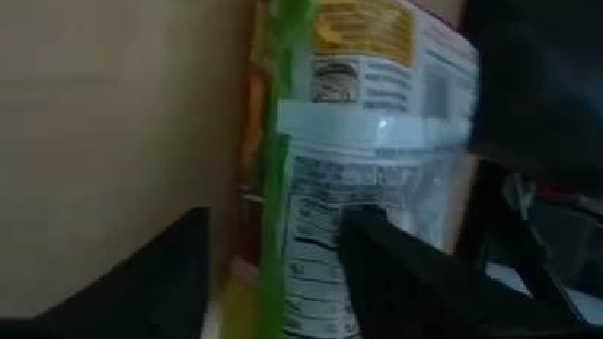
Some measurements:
(1) To find the barcode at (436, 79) in a copy of this photo flipped top-to-bottom, should you look on the left or right?
A) left
B) right
Solution: B
(2) Where should a robot be, left or right of the barcode, to pull it away from the side edge of the picture it's nearest?
A) right
B) left
Solution: B
